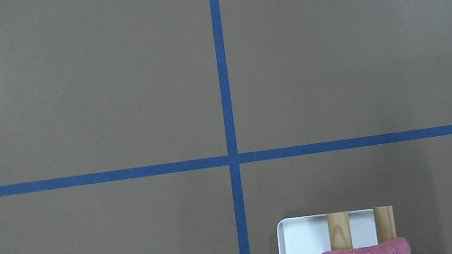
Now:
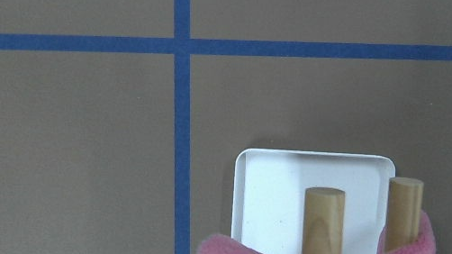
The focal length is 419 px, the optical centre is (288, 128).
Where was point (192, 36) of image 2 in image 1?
[239, 152]
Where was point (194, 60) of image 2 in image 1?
[242, 167]
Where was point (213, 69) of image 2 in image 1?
[254, 170]
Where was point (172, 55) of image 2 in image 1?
[228, 166]
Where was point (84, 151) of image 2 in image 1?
[177, 238]
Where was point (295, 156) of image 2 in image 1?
[314, 219]
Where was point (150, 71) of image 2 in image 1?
[215, 178]
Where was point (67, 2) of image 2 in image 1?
[159, 144]
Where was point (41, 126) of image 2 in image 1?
[148, 225]
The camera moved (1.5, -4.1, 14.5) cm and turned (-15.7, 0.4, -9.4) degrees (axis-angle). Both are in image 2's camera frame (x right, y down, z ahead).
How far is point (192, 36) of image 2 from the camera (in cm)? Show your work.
In image 1: (239, 152)
Lens distortion: small
With the camera's turn undone = (239, 152) rotated by (15.7, -0.4, 9.4) degrees = (241, 27)
Shift in x = 241 − 192 = 49 px
Pixels from centre = 241 − 288 = -47 px
Depth = (focal length × move right − pixels from centre × move ahead) ÷ shift = (419 × 1.5 − (-47) × 14.5) ÷ 49 = (628.5 − (-681.5)) ÷ 49 = 1310 ÷ 49 = 26.7 cm
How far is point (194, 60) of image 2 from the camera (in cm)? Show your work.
In image 1: (242, 167)
Lens distortion: small
With the camera's turn undone = (242, 167) rotated by (15.7, -0.4, 9.4) degrees = (242, 43)
Shift in x = 242 − 194 = 48 px
Pixels from centre = 242 − 288 = -46 px
Depth = (focal length × move right − pixels from centre × move ahead) ÷ shift = (419 × 1.5 − (-46) × 14.5) ÷ 48 = (628.5 − (-667)) ÷ 48 = 1295.5 ÷ 48 = 27.0 cm
